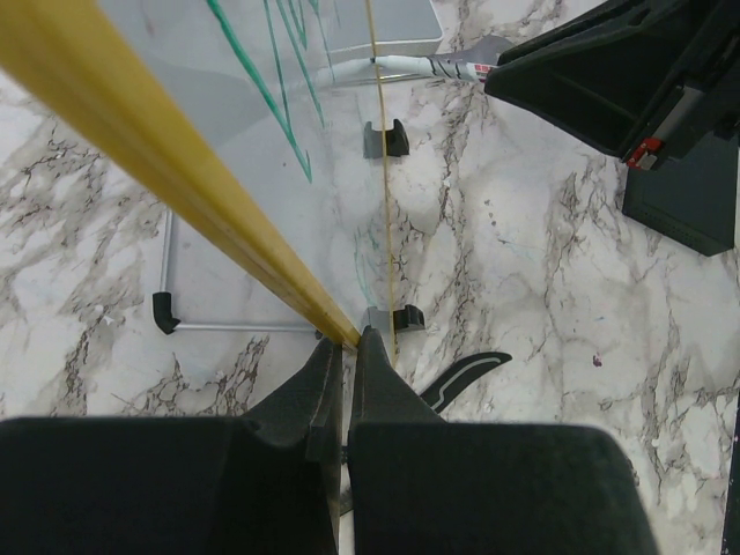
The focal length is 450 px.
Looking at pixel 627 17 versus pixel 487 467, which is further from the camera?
pixel 627 17

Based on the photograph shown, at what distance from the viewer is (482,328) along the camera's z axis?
34.1cm

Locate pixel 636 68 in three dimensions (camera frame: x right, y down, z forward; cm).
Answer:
(11.9, -9.7, 20.2)

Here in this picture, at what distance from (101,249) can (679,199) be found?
46.5cm

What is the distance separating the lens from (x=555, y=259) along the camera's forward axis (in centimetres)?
37.7

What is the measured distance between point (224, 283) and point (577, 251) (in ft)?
0.941

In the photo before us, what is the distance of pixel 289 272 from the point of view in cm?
8.6

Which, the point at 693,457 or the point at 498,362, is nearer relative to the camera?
the point at 498,362

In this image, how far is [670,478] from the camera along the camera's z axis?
34.7 cm

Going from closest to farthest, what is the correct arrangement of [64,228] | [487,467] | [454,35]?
[487,467] → [64,228] → [454,35]

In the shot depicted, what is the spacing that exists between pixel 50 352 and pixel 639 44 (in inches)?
13.55

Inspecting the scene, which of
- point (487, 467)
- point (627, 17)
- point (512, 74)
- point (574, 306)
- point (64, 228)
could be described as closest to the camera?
point (487, 467)

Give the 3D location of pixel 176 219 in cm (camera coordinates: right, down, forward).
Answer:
(-13.3, -4.3, 30.5)

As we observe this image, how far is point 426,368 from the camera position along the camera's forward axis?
320 millimetres

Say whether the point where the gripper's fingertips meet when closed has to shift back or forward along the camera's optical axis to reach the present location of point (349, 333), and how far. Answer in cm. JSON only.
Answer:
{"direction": "back", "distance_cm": 1.8}

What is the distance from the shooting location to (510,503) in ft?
0.102

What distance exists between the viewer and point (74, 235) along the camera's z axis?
11.20 inches

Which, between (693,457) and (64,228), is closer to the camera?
(64,228)

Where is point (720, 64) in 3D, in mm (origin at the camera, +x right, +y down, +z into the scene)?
(141, -89, 182)

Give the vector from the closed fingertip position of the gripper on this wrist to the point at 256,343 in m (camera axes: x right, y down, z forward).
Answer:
(-0.070, 0.021, 0.145)

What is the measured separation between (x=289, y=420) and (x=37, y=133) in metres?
0.327

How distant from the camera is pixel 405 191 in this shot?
14.07 inches

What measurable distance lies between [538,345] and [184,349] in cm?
25.5

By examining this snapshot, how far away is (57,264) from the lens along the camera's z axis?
0.277 meters

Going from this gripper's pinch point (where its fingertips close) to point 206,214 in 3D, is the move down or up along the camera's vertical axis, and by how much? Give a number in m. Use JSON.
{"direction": "up", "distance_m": 0.028}

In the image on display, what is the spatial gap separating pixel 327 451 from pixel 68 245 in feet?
0.920

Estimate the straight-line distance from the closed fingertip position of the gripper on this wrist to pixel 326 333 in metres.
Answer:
0.029
